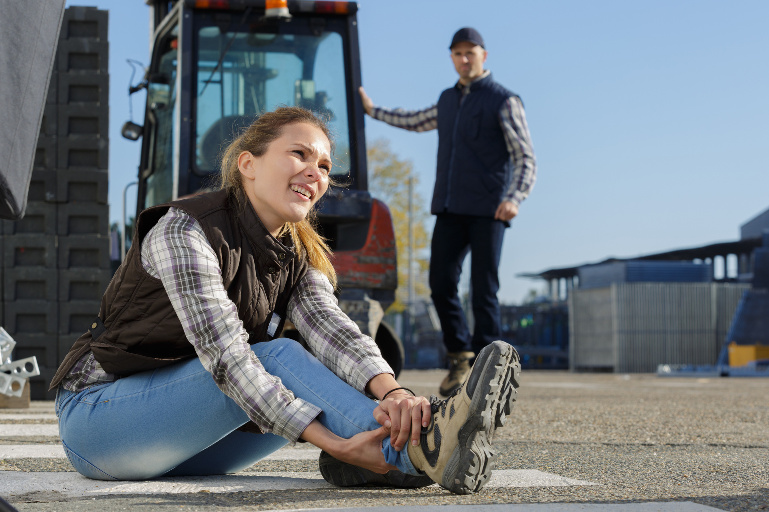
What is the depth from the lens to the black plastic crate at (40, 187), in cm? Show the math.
Opposite edges: (41, 169), (41, 200)
Real size across the view: about 24.2 cm
Size in the image = 200 - 169 = 31 px
Focal length: about 850 px
Distance from the camera = focal length * real size / size in the image = 850 * 24.2 / 31 = 663.5 cm
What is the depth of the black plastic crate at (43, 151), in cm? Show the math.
Opposite edges: (44, 134), (44, 167)
Real size across the view: about 25.5 cm
Size in the image = 167 - 134 = 33 px
Distance from the camera = focal length * real size / size in the image = 850 * 25.5 / 33 = 656.8 cm
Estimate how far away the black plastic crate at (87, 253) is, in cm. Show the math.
Opposite edges: (58, 251), (109, 252)
Real size across the view: about 39.1 cm
Size in the image = sqrt((109 - 58)^2 + (252 - 251)^2) = 51 px
Distance from the camera = focal length * real size / size in the image = 850 * 39.1 / 51 = 651.7 cm
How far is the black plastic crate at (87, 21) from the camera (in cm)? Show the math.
Opposite edges: (62, 23), (108, 23)
Real size across the view: about 36.8 cm
Size in the image = 108 - 62 = 46 px
Distance from the camera = focal length * real size / size in the image = 850 * 36.8 / 46 = 680.0 cm
